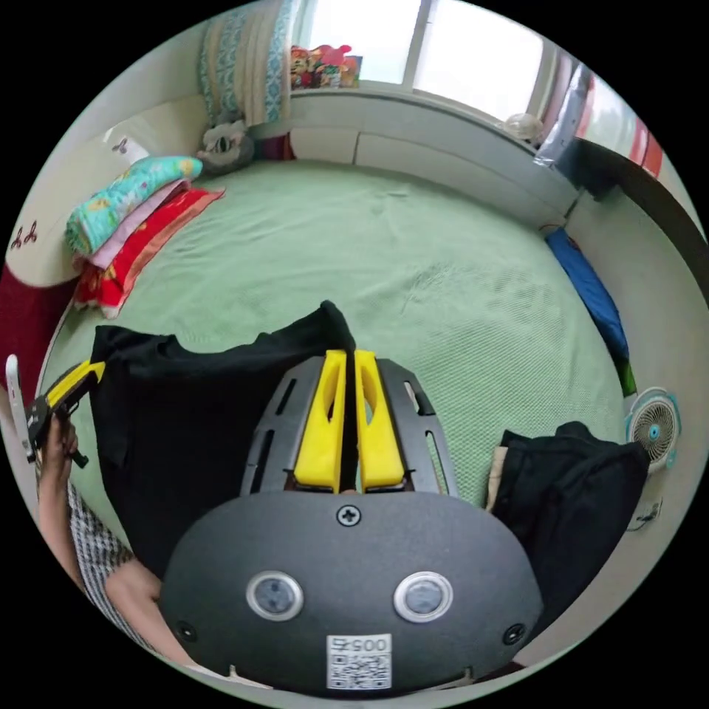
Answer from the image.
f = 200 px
Question: How far off is pixel (x=418, y=196) from whoever took this picture?
[A] 144 millimeters [B] 304 millimeters [C] 642 millimeters [D] 1355 millimeters
Answer: C

Question: Given 300 millimeters, is pixel (x=270, y=275) nearer the camera than that?
[A] No [B] Yes
Answer: A

Question: which of pixel (x=247, y=306) and pixel (x=453, y=247) does the camera see from farther away
[A] pixel (x=247, y=306) [B] pixel (x=453, y=247)
Answer: B

